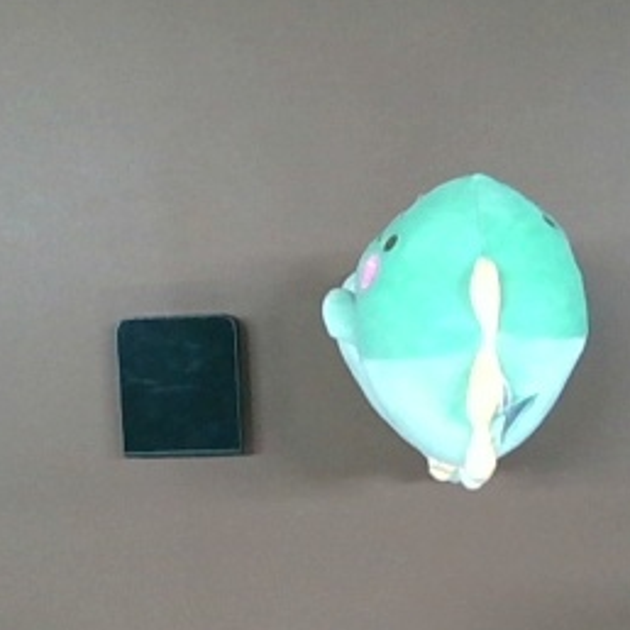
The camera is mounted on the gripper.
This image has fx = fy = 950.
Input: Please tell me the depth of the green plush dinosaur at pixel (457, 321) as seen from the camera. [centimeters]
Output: 38.7 cm
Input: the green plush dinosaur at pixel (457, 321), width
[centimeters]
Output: 11.2 cm
